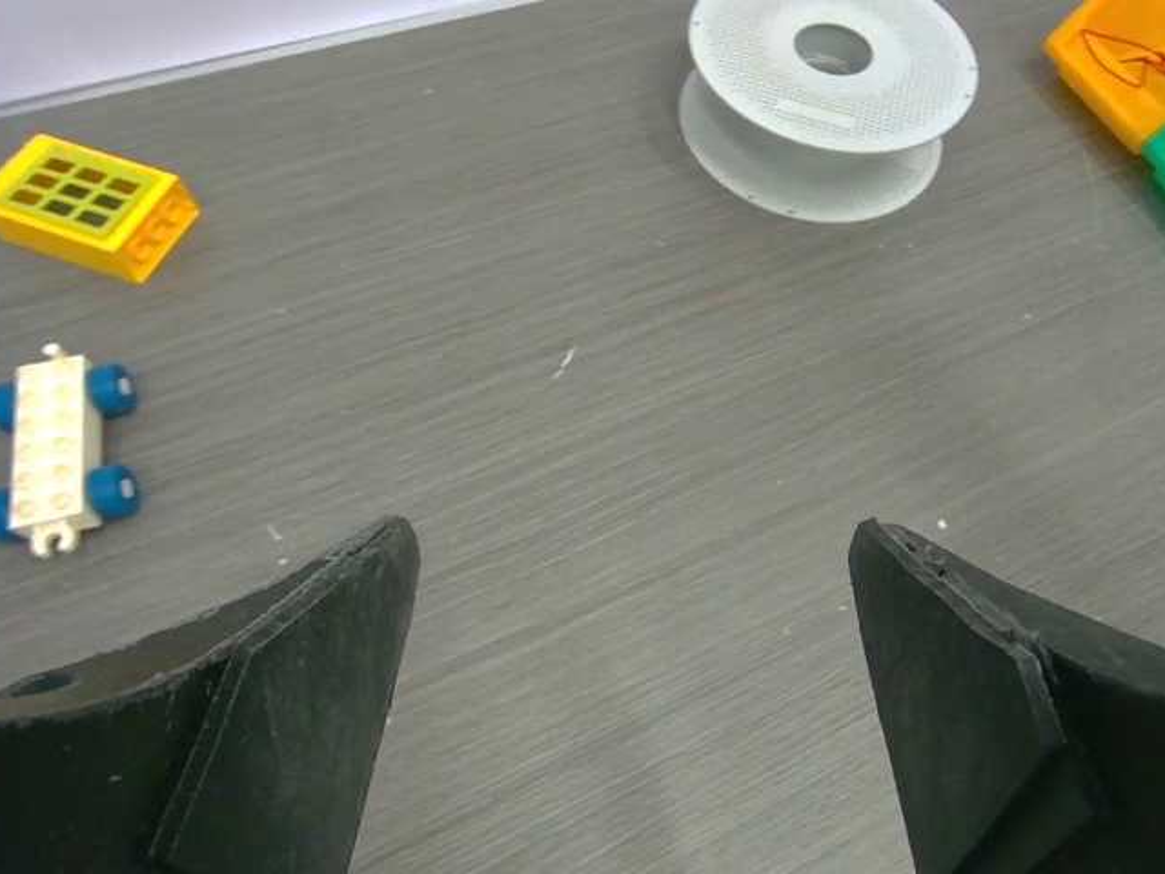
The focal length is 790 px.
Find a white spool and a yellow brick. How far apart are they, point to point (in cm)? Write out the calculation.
White spool: pixel (829, 90), depth ≈ 51.2 cm
Yellow brick: pixel (79, 204), depth ≈ 45.9 cm
Offset across the image ≈ 46.2 cm
Depth offset = 51.2 - 45.9 = 5.3 cm
Distance = √(offset across the image² + depth offset²) = √(46.2² + 5.3²) = 46.5 cm
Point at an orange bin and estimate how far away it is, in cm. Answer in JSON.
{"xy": [1145, 53], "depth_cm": 62.5}
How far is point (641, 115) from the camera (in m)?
0.578
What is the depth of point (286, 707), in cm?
9.3
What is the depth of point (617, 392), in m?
0.470
